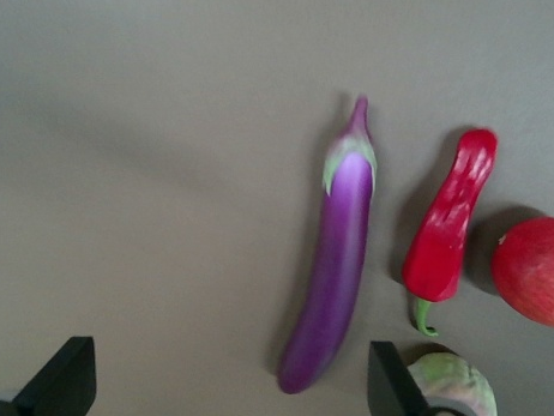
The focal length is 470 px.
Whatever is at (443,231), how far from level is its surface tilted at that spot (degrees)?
14

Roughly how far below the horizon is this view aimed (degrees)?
73

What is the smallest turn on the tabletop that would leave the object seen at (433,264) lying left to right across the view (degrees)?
80

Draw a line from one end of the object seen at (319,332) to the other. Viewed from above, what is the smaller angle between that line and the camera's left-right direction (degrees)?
79

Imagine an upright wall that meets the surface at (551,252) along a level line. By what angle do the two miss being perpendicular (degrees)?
42

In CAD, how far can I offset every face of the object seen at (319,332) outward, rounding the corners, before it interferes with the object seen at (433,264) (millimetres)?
33

